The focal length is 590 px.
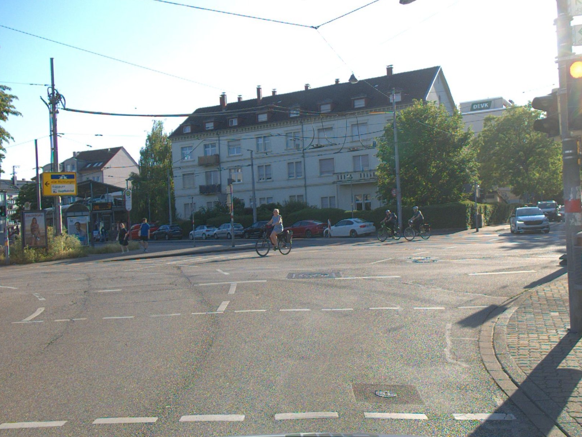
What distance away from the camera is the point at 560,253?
17175 mm

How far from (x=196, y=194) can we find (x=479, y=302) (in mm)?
72394

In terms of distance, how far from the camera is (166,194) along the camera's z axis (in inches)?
3025

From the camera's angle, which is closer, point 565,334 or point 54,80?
point 565,334

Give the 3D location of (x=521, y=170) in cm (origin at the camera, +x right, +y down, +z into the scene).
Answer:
(3041, -607, 7709)

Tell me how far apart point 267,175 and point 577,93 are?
68.3 metres

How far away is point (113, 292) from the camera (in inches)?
496

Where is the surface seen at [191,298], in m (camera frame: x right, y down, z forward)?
(-1.88, 1.43, 11.19)

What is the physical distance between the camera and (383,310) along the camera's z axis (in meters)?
9.10

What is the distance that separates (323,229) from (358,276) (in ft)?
116

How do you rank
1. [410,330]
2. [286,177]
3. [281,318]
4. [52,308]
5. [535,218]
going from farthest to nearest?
[286,177], [535,218], [52,308], [281,318], [410,330]

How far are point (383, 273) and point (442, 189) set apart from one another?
116 ft

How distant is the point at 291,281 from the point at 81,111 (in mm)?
23872

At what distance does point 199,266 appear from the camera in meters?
17.7

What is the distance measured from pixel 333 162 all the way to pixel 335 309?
61351mm

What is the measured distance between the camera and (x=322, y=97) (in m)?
74.9

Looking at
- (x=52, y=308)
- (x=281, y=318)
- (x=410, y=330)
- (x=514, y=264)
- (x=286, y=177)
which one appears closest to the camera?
(x=410, y=330)

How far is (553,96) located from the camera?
23.8 feet

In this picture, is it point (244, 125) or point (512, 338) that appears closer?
point (512, 338)

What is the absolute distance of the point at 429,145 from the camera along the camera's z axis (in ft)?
160

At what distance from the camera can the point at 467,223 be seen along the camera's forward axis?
143ft

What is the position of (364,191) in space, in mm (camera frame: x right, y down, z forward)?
(8539, -3053, 68026)
